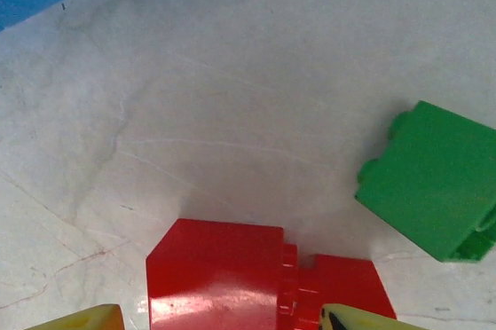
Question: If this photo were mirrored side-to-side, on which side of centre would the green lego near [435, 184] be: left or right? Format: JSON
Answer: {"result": "left"}

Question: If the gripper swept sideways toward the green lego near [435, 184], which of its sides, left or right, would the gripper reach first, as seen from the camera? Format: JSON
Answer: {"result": "left"}

